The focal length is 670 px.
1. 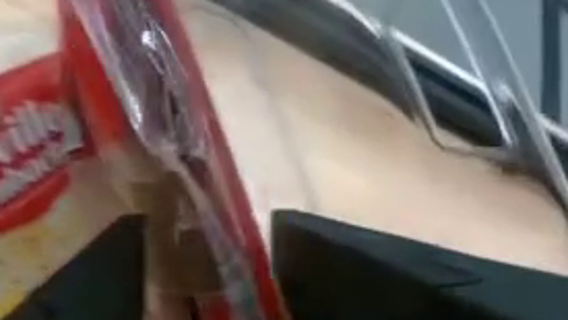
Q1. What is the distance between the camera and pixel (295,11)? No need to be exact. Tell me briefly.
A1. In camera coordinates, pixel (295,11) has a depth of 340mm.

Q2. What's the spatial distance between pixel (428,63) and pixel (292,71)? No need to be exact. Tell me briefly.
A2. Going straight from pixel (428,63) to pixel (292,71) covers 82mm.

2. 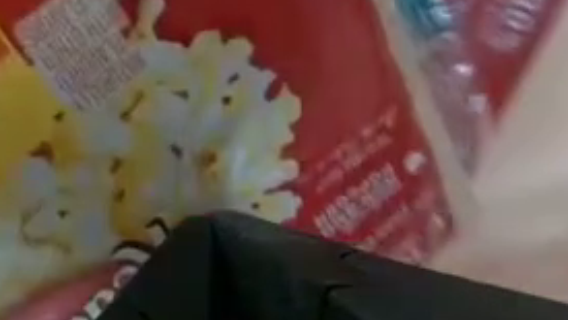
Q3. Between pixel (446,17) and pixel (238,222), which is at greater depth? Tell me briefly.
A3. For pixel (446,17) versus pixel (238,222), the deeper object is pixel (446,17).

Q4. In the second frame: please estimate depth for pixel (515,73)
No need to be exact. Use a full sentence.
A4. From where the picture was taken, pixel (515,73) is about 172mm away.

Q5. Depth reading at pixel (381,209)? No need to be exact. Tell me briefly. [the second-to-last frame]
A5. The distance from the camera to pixel (381,209) is 344mm.

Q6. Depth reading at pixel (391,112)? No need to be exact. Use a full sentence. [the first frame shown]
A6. Seen from the camera, pixel (391,112) lies at a depth of 366mm.

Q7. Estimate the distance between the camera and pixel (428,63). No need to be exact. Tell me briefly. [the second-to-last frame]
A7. By my estimate, pixel (428,63) is 378mm from the camera.

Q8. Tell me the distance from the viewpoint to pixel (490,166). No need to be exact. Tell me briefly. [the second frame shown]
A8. Pixel (490,166) sits 186mm from the camera.

